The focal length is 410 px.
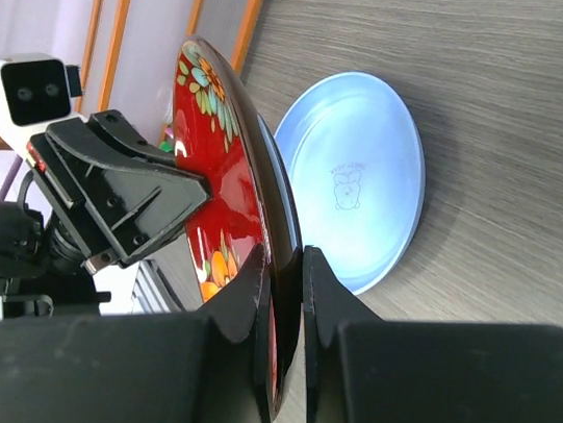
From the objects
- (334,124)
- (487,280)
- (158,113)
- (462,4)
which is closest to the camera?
(487,280)

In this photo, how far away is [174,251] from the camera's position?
2.261ft

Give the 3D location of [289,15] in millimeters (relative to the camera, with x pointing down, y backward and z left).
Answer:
(-227, -464, -10)

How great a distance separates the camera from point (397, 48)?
0.343m

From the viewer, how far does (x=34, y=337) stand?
0.034 meters

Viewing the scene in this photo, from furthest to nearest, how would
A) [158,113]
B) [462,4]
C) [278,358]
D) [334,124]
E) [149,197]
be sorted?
1. [158,113]
2. [334,124]
3. [462,4]
4. [149,197]
5. [278,358]

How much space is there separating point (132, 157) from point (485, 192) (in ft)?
0.787

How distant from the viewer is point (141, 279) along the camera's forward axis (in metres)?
0.795

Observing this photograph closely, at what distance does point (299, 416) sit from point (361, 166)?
264 millimetres

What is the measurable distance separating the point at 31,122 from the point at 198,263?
15.3cm

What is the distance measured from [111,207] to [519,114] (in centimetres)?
27.2

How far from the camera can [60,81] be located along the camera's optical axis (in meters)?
0.289

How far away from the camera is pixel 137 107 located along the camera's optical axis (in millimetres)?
652

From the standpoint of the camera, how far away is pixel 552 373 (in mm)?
30

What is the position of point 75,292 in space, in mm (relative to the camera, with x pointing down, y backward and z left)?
(66, -342, 169)

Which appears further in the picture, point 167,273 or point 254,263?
point 167,273

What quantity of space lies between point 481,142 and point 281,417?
0.345 meters

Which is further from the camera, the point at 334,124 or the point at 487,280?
the point at 334,124

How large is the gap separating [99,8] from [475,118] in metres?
0.517

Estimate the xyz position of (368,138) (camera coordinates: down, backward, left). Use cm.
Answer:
(-6.5, -35.6, -7.7)

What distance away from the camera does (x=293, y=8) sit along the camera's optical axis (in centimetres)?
46.0

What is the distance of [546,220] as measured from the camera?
246 mm

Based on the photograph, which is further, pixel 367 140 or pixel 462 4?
pixel 367 140
